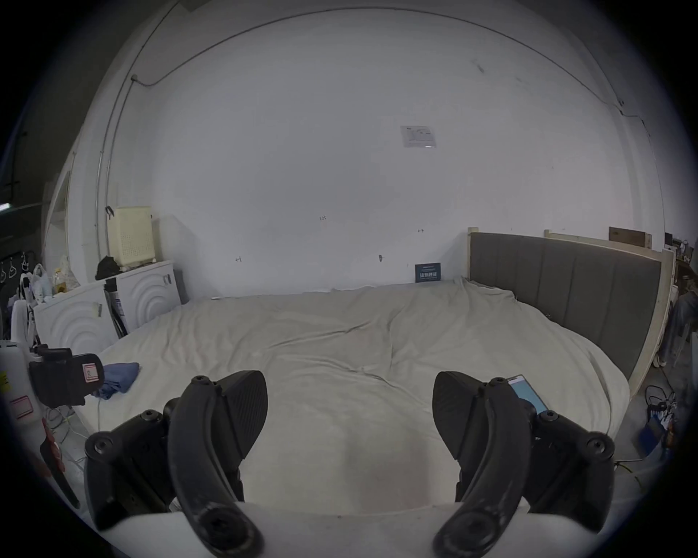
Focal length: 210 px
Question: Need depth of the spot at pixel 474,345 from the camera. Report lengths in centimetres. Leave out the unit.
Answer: 51.7

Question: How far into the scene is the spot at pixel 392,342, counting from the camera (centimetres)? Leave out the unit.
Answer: 61.0

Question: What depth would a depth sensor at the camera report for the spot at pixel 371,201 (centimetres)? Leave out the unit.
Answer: 121.3

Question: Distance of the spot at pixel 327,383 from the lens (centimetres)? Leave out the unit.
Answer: 46.6

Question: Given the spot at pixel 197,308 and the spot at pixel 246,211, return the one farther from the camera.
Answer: spot at pixel 246,211

